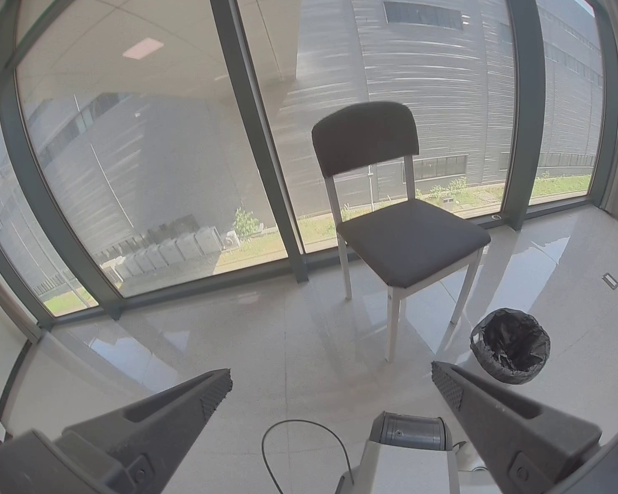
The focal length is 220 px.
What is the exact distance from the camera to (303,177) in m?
1.035

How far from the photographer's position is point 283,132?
0.913 m

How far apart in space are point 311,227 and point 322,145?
0.600 metres

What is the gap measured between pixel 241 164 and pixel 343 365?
971mm

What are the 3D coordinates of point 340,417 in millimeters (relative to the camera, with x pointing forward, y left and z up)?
(581, -95, -564)

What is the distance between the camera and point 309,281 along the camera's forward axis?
3.822 feet

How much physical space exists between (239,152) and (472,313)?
1263 mm

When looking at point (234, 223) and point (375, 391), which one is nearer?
point (375, 391)

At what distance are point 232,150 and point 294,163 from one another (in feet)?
0.955

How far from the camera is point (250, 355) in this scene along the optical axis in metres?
0.859

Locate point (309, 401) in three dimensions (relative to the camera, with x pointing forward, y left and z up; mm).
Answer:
(651, 6, -544)

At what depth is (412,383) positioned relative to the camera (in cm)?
61.0

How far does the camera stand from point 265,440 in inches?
21.88

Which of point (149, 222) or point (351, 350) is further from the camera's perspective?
point (149, 222)

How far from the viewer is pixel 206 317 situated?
110.4cm

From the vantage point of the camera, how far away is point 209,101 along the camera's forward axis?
791 millimetres

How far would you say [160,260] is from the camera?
1210mm

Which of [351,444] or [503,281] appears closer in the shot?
[351,444]

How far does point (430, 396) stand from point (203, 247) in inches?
51.04

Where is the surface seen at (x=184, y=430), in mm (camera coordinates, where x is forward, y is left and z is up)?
(49, 41, -57)

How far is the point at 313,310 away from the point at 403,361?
0.467m

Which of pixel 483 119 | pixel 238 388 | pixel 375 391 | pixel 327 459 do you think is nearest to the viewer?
pixel 327 459

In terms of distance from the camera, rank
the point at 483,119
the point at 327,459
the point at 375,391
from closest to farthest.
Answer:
1. the point at 327,459
2. the point at 375,391
3. the point at 483,119
